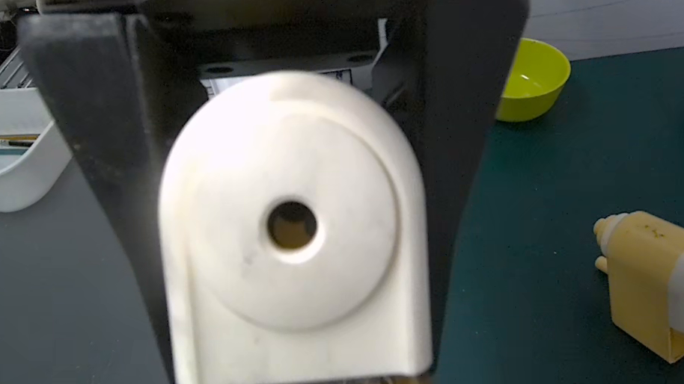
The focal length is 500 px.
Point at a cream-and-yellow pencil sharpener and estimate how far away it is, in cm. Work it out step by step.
Position in the image: (668, 270)
Edge pixels: (632, 335), (679, 226)
Apparent span = sqrt((679 - 632)^2 + (335 - 226)^2) = 119 px
True span: about 8.6 cm
Distance from the camera = focal length * true span / apparent span = 500 * 8.6 / 119 = 36.1 cm
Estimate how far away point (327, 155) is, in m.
0.07
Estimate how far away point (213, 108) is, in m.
0.07
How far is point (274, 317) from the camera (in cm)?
6.9
